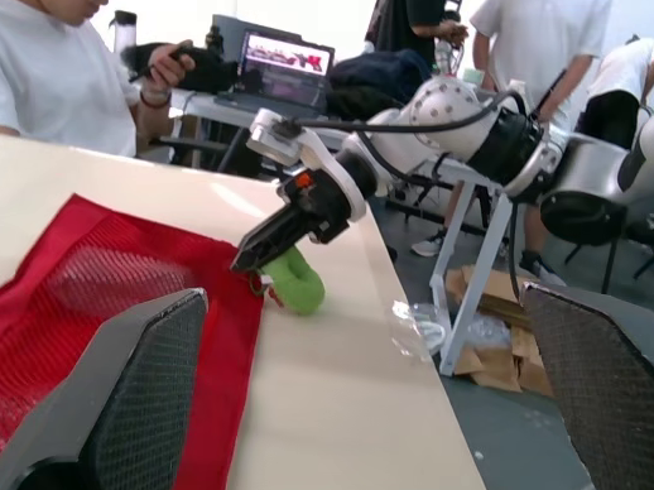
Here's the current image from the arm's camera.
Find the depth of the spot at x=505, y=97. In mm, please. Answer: 412 mm
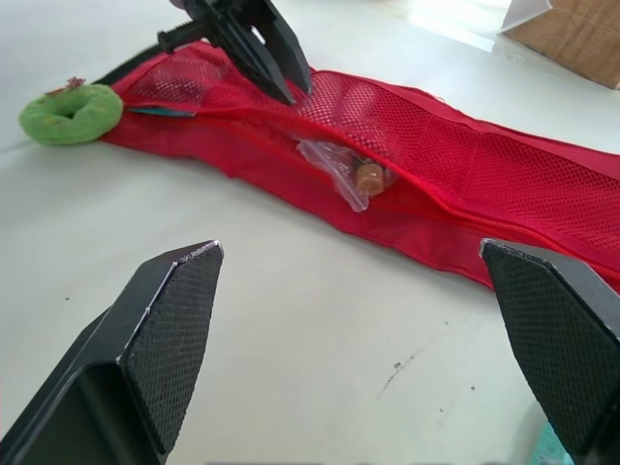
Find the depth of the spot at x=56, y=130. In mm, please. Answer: 272 mm
